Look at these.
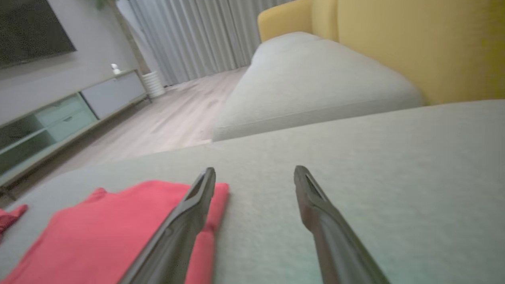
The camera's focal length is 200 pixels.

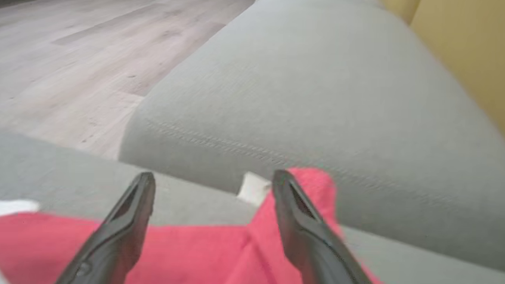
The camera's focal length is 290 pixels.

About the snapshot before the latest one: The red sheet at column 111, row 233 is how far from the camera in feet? 0.5
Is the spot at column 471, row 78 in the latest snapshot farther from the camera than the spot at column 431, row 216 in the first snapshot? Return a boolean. true
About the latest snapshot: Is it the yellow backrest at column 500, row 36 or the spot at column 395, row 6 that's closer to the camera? yellow backrest at column 500, row 36
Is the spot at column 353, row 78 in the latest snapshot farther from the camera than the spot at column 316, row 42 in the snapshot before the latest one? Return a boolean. false
